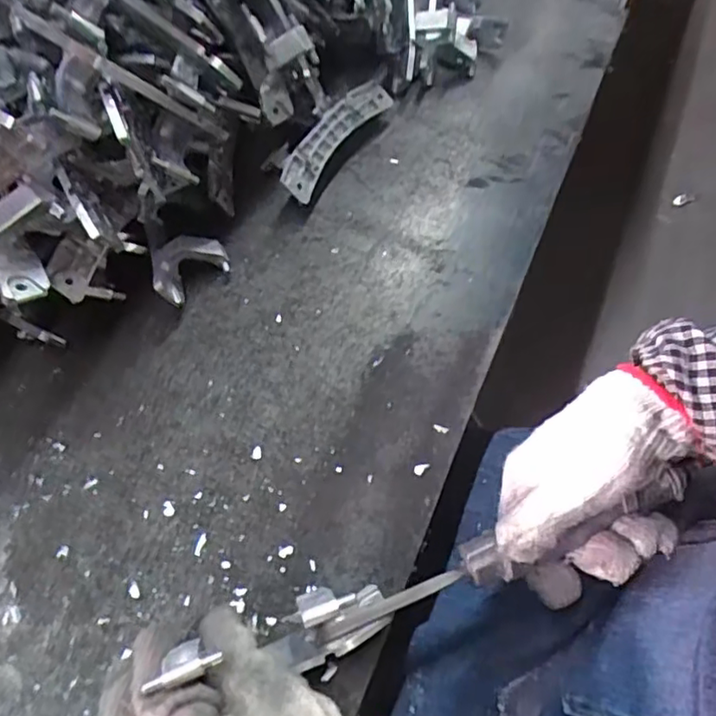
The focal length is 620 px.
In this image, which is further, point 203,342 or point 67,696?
point 203,342

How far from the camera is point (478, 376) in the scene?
45.8 centimetres

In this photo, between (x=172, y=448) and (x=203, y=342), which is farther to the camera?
(x=203, y=342)

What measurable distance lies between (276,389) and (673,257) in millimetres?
1069

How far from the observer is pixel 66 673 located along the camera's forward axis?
354mm

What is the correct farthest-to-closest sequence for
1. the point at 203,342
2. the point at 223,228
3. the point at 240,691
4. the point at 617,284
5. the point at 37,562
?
the point at 617,284, the point at 223,228, the point at 203,342, the point at 37,562, the point at 240,691

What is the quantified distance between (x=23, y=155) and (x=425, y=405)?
0.312 metres

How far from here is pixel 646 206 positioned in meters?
1.033

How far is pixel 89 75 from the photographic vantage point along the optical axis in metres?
0.387

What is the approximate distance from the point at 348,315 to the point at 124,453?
19.1 centimetres

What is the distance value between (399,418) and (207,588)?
0.168 meters

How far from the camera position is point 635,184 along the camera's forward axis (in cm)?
94.6

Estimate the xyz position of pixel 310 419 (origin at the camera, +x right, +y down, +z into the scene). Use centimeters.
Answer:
(-3.4, 4.4, 44.5)

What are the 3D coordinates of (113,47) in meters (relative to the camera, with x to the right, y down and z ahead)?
(-0.173, -0.220, 0.440)

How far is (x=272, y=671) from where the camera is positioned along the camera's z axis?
0.320 meters

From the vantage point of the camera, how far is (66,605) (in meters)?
0.373

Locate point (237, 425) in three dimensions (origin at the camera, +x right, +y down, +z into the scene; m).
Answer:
(-0.085, 0.048, 0.438)

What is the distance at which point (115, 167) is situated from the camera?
1.431 ft

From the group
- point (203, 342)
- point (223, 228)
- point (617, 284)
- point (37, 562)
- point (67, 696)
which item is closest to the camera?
point (67, 696)

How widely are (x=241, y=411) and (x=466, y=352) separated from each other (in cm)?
17.1

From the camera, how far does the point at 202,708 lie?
0.297m

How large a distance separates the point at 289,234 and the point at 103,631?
31.8 cm

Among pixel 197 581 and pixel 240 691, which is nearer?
pixel 240 691
